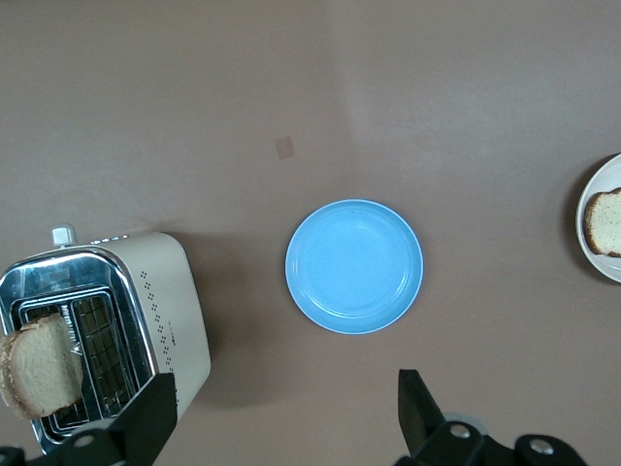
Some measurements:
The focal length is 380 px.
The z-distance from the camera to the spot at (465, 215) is 553 mm.
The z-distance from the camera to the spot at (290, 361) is 586 mm.
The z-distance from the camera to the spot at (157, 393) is 132 mm.
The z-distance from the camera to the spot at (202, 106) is 549 mm.
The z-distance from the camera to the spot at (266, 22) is 533 mm.
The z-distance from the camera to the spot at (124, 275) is 395 mm.
